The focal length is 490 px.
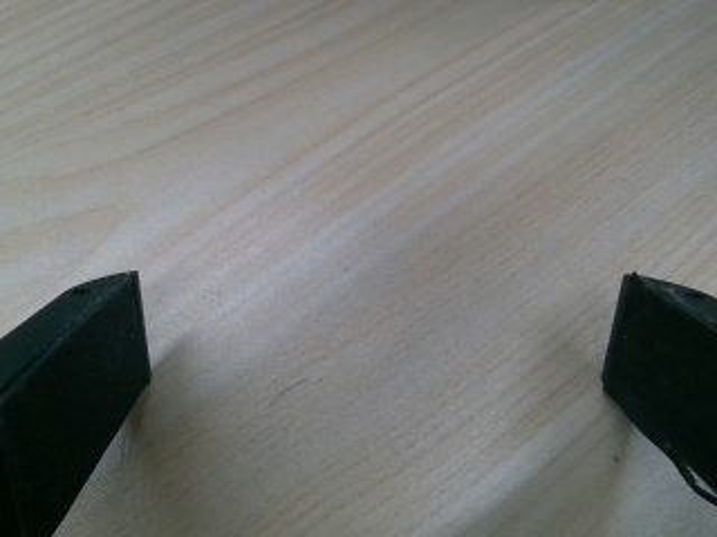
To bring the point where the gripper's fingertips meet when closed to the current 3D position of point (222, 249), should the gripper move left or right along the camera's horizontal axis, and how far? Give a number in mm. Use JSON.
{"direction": "left", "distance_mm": 34}

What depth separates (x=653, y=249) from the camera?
0.113 meters

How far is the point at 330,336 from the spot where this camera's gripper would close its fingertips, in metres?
0.016

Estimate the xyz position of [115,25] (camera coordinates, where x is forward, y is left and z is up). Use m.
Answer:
(0.141, 0.073, 0.073)

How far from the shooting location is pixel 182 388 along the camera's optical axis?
0.316 feet

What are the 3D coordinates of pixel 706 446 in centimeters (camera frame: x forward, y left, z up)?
(6.9, -4.8, -2.5)

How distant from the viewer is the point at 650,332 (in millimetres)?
78

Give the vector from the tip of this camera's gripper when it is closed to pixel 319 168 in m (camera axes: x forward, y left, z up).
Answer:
(0.007, 0.013, 0.032)

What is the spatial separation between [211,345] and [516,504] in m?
0.066

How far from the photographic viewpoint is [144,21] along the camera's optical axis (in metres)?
0.142

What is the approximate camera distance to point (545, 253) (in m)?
0.112

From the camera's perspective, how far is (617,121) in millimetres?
130

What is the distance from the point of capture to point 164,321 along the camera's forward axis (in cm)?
10.2

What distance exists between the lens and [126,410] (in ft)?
0.258

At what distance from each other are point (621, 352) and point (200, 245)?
0.287 ft

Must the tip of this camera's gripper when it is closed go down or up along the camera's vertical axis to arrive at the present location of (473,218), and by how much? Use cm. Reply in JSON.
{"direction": "up", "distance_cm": 1.9}

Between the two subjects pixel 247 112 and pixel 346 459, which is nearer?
pixel 346 459

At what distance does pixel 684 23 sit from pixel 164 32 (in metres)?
0.153

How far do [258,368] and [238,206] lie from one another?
40 mm

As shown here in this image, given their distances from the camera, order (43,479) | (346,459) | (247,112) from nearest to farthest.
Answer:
1. (43,479)
2. (346,459)
3. (247,112)

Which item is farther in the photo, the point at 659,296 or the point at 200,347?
the point at 200,347

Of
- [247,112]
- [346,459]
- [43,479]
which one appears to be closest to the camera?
[43,479]

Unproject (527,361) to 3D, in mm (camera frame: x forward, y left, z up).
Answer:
(101, -34, -19)

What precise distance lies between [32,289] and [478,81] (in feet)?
0.404

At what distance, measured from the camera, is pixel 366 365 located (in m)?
0.100

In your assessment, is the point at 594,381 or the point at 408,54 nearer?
the point at 594,381
